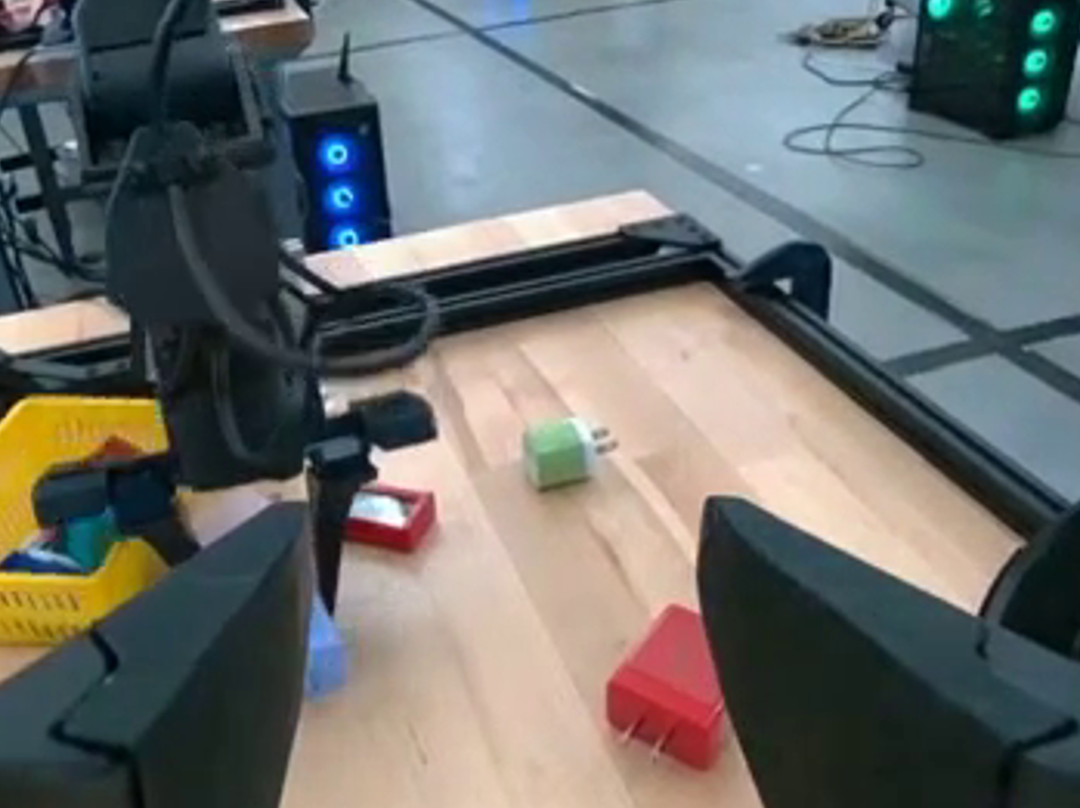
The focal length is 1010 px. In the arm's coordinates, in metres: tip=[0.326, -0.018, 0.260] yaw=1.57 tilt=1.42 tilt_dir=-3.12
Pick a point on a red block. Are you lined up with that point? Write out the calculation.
Red block: at (663, 691)
Where the gripper would land, going straight down: below the picture
Error right in the picture ≈ 0.057 m
Error up in the picture ≈ 0.206 m
Picture right, in the arm's axes = (cos(yaw), sin(yaw)) = (cos(1.57), sin(1.57)) = (0.001, 1.000)
Picture up, in the arm's axes = (-sin(yaw), cos(yaw)) = (-1.000, 0.001)
Move = error right × picture right + error up × picture up = 0.057 × (0.001, 1.000) + 0.206 × (-1.000, 0.001) = (-0.206, 0.057) m
Target = tip + move = (0.326, -0.018) + (-0.206, 0.057) = (0.120, 0.039) m
Length of the move = √((-0.206)² + 0.057²) = 0.214 m
Lined up (within 0.02 m)? 0.214 ≥ 0.02, so no
